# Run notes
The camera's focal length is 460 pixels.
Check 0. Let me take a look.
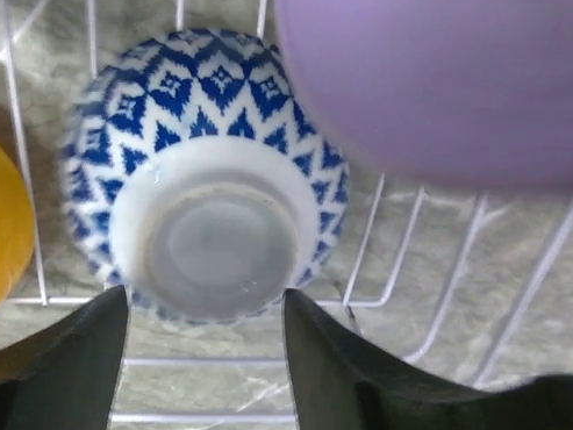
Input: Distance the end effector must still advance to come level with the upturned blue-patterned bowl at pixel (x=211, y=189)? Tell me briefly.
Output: 0.015m forward.
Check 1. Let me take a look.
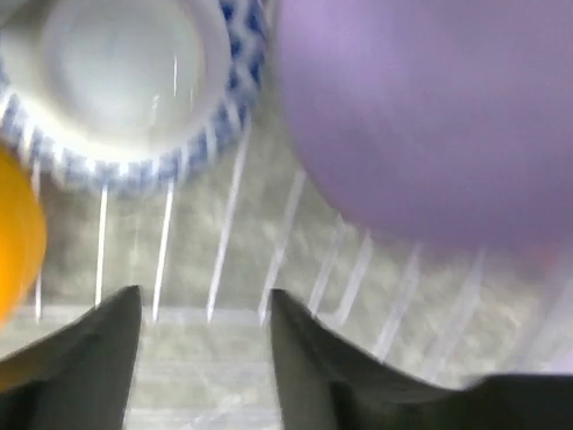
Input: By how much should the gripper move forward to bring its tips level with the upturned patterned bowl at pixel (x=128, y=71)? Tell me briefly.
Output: Around 0.040m to go.
